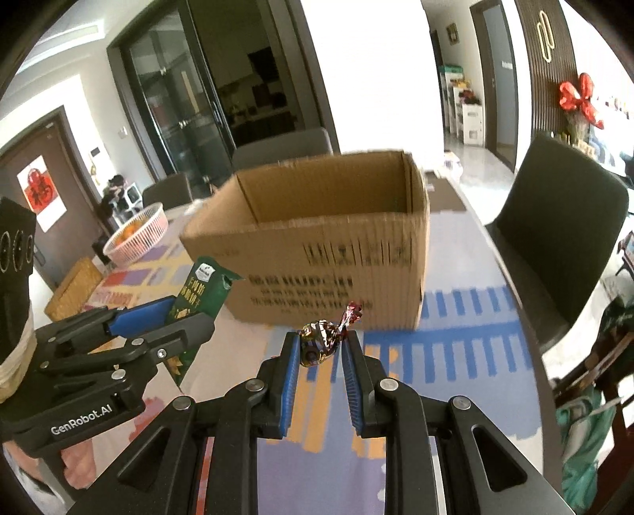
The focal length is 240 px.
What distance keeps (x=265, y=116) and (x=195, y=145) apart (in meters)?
1.844

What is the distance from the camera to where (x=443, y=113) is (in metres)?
2.956

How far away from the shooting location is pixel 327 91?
3.370 feet

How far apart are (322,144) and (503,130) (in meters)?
3.131

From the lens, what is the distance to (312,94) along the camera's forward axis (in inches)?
44.99

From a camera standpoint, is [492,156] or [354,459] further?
[492,156]

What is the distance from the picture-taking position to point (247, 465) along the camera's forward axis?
0.043 meters

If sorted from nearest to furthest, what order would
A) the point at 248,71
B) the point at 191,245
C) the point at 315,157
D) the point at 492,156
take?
the point at 191,245 < the point at 315,157 < the point at 492,156 < the point at 248,71

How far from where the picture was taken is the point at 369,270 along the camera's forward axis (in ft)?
0.626

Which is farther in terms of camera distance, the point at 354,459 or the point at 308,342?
the point at 354,459

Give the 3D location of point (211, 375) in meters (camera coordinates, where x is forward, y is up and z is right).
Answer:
(0.265, -0.128, -0.137)

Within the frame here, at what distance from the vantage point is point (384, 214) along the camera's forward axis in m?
0.308

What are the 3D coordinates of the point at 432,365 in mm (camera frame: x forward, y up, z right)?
(217, -94, 113)

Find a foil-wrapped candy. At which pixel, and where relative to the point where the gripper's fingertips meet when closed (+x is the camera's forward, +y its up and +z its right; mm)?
(322, 341), offset (-19, 5, 0)

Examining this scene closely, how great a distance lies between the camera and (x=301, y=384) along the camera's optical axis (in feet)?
0.780

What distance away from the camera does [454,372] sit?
8.04 inches

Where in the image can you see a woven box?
[73, 288]

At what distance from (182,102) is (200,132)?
0.302m

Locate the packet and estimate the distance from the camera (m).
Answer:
(198, 292), 0.133 m

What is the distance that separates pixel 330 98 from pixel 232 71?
281.5 cm
